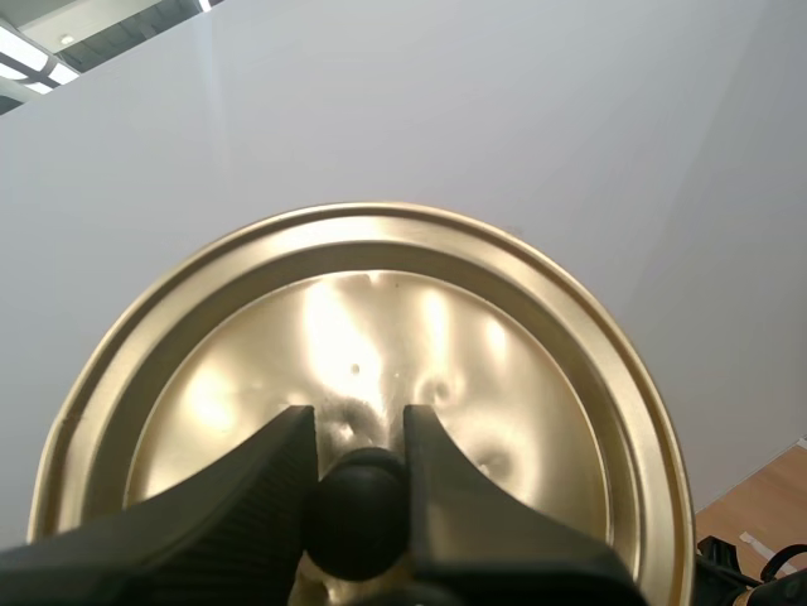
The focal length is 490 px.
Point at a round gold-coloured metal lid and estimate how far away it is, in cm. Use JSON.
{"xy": [359, 312], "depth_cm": 14.8}
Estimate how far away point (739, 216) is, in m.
0.573
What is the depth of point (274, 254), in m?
0.146
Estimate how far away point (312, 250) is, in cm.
14.7
